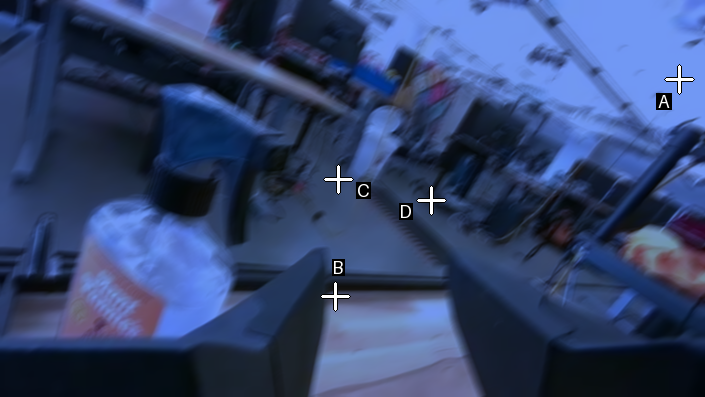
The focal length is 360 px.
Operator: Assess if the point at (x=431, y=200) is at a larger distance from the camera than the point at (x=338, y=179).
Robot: yes
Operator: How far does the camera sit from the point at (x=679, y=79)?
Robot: around 4.24 m
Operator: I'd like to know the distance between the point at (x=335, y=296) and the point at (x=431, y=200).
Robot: around 4.74 m
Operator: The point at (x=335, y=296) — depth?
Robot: around 0.48 m
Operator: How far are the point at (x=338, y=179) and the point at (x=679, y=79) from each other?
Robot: around 4.25 m
